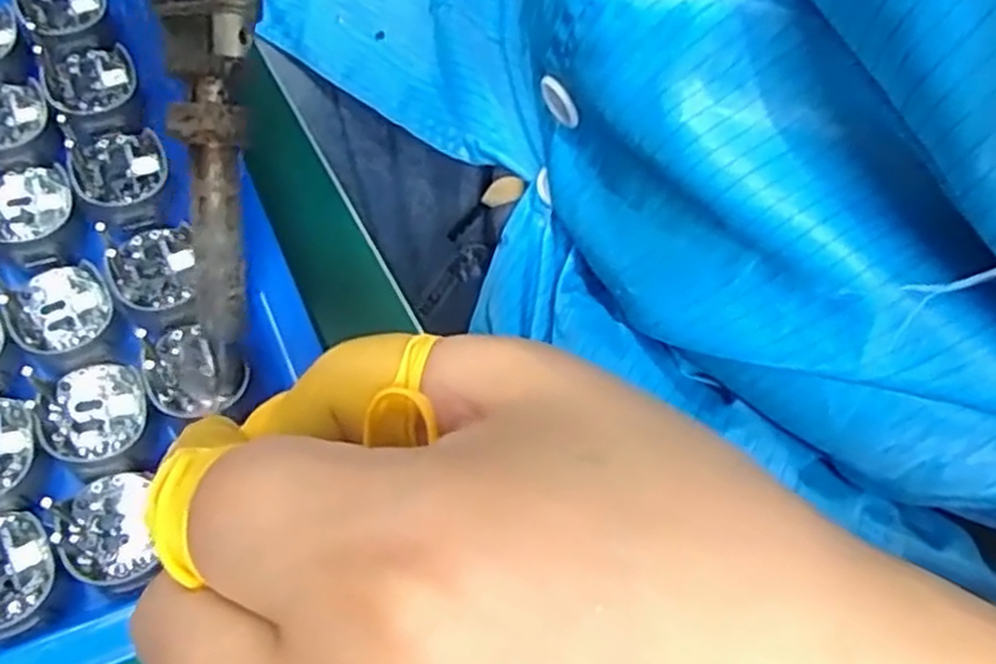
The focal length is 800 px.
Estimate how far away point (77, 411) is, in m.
0.195
